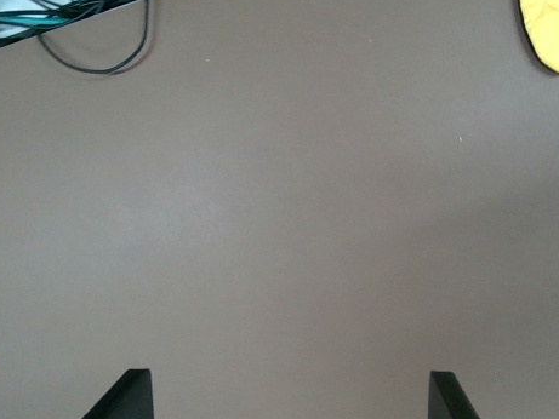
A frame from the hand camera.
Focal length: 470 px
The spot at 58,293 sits 27 in from the camera.
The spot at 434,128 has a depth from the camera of 24 in.
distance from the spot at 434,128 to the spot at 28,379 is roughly 26 in
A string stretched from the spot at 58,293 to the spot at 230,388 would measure 11 in.
